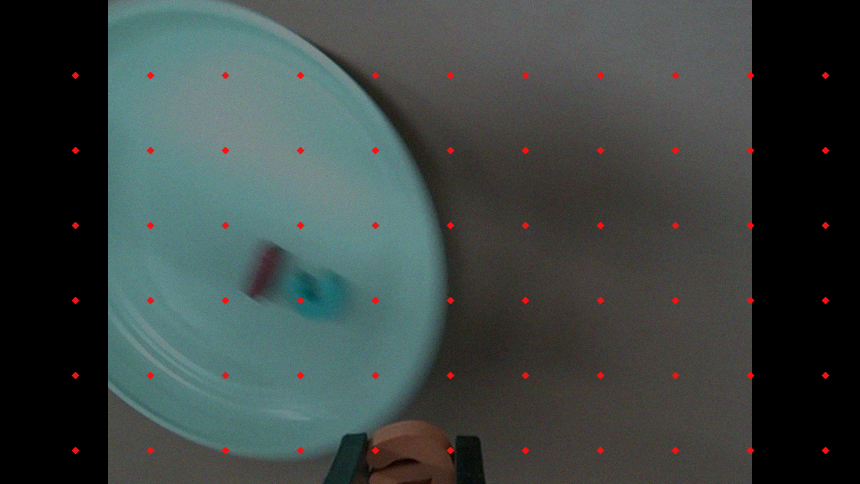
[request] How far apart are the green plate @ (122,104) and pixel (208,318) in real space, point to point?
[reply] 101mm or so.
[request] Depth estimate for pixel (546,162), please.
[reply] That's 204mm.
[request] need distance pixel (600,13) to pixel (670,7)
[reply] ~23mm
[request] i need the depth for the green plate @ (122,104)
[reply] Its depth is about 228mm.
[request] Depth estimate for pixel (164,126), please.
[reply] 232mm or so.
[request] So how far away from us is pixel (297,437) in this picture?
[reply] Somewhere near 246mm.
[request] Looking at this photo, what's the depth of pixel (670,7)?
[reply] 179mm from the camera.
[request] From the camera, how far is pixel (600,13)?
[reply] 185mm.
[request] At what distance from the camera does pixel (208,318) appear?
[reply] That's 258mm.
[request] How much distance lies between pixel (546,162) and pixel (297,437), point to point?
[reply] approx 166mm
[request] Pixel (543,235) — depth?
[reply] That's 213mm.
